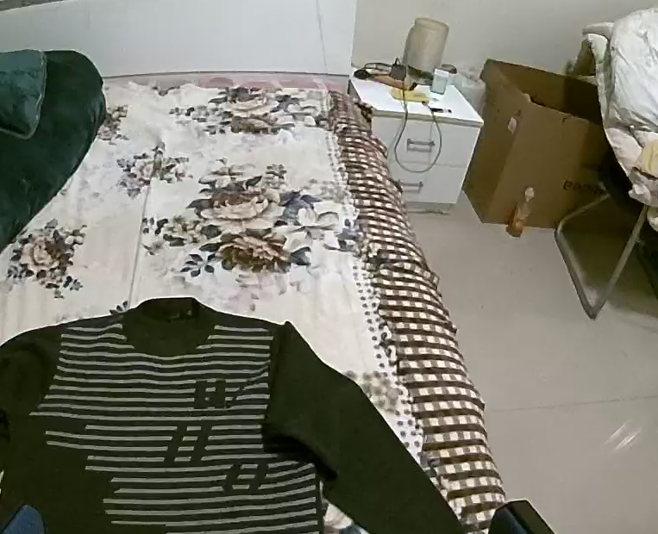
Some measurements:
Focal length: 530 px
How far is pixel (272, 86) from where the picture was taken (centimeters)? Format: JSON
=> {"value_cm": 159.1}
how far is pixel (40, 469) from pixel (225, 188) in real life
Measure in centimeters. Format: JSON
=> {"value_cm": 72.4}
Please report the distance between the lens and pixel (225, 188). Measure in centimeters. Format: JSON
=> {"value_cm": 116.0}
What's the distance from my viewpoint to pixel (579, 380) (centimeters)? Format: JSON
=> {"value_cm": 159.9}
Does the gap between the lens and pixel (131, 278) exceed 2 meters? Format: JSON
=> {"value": false}
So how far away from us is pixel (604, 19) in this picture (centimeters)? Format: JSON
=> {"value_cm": 188.1}
